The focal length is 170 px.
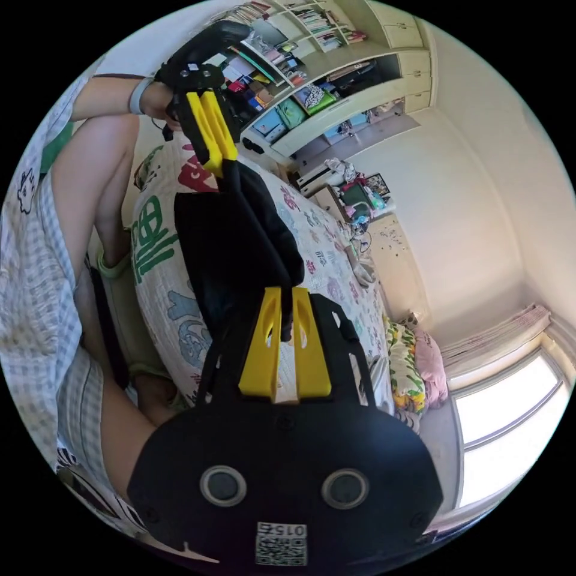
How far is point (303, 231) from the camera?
1.854 ft

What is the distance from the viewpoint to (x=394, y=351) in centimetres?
129.9

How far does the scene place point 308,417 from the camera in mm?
45

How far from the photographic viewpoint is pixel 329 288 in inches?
21.71

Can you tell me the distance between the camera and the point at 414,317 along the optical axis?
1.921 meters

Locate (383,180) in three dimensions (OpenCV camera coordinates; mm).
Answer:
(1404, -1597, 1880)

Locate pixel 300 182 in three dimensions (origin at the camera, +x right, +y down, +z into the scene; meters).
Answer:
(0.191, -1.466, 1.990)

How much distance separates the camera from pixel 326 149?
212.5 centimetres

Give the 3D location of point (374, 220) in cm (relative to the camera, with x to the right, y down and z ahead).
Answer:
(122.5, -98.1, 203.3)

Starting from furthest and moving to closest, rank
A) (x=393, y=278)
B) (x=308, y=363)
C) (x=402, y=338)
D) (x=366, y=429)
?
1. (x=393, y=278)
2. (x=402, y=338)
3. (x=308, y=363)
4. (x=366, y=429)

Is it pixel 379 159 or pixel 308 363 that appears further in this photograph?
pixel 379 159

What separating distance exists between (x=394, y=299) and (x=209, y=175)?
2.515 m

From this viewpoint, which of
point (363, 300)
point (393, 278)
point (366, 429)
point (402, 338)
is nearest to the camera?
point (366, 429)

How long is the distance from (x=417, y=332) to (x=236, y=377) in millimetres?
2219

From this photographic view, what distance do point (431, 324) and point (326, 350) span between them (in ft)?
9.060

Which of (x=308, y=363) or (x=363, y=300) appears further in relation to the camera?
(x=363, y=300)

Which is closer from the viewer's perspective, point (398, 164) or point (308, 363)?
point (308, 363)

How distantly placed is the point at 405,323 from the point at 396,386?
1.226 meters

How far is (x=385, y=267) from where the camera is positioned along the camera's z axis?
6.893ft

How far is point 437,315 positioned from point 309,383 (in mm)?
2762

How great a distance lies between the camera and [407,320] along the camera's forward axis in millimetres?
1961

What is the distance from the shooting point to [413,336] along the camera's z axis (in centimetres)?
154.9

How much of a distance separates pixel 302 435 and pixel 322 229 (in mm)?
837
